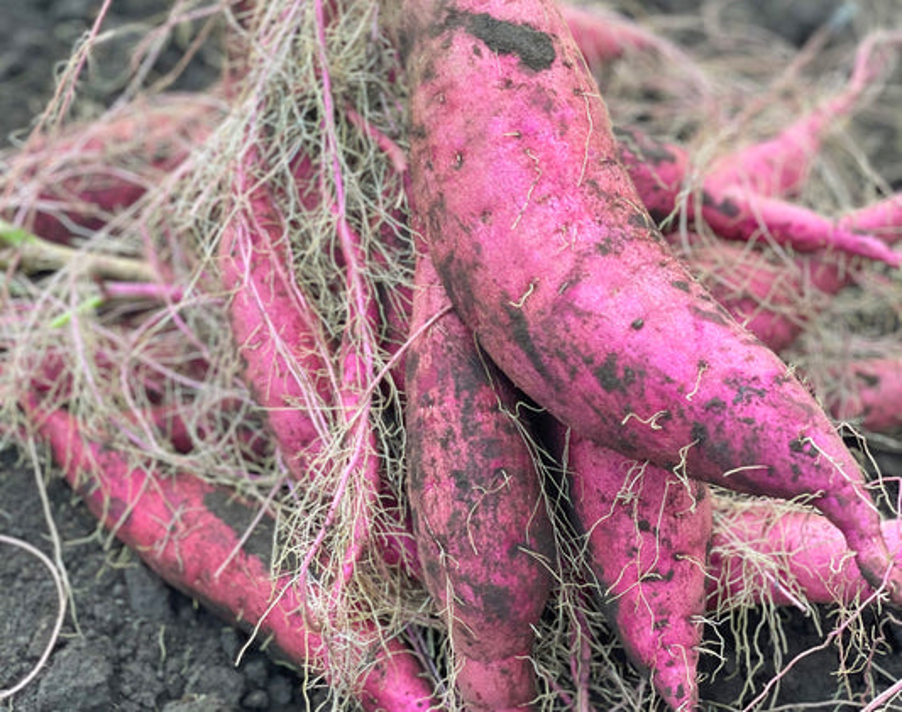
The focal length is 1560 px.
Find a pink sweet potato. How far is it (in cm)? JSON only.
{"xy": [474, 508], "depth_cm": 57.4}
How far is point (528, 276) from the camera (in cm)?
56.6
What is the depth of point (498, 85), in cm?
58.9
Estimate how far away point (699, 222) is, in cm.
70.3
